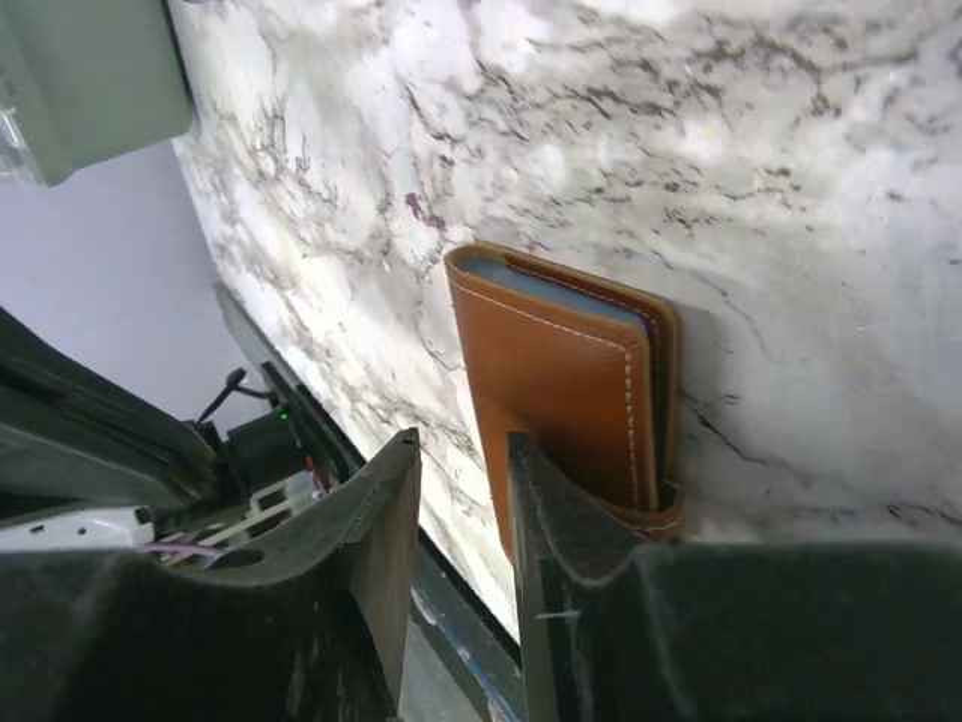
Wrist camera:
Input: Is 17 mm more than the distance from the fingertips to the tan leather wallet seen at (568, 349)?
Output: No
